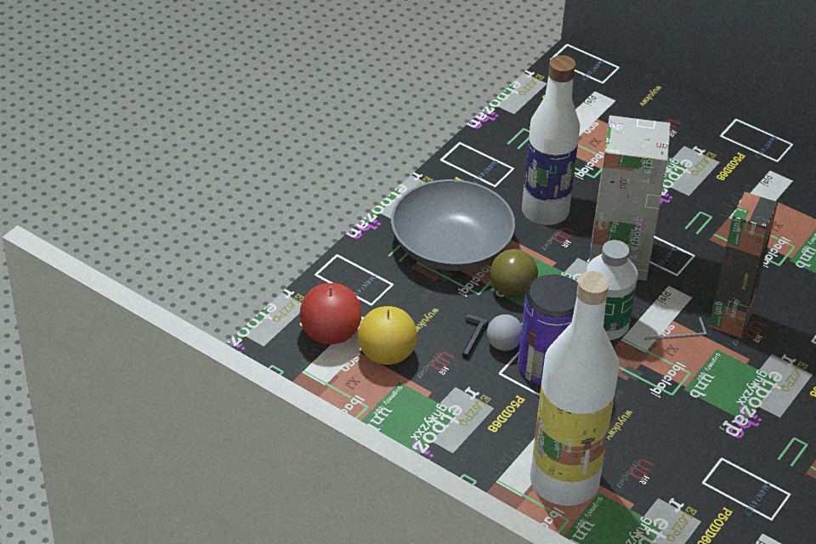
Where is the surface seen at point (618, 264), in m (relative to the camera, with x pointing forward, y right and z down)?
(2.059, 0.239, -0.008)

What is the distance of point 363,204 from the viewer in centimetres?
351.1

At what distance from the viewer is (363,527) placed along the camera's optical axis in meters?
1.58

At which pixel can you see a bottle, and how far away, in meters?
(575, 401), 1.830 meters

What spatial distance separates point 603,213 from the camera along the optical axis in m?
2.13

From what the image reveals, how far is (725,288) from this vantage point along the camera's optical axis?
6.868 ft

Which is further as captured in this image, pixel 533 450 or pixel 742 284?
pixel 742 284

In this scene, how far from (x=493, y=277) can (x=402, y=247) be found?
11.9 cm

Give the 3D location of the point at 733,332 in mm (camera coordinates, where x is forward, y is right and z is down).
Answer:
(2133, 382, 72)

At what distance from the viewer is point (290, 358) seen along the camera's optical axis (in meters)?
2.09

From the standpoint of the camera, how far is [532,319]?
78.89 inches

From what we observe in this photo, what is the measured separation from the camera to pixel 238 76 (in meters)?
3.78

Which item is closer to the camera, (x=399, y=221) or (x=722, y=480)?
(x=722, y=480)

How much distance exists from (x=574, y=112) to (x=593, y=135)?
22.9 cm

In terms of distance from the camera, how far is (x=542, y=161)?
7.195ft

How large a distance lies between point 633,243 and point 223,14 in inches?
77.51

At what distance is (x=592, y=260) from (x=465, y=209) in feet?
0.74
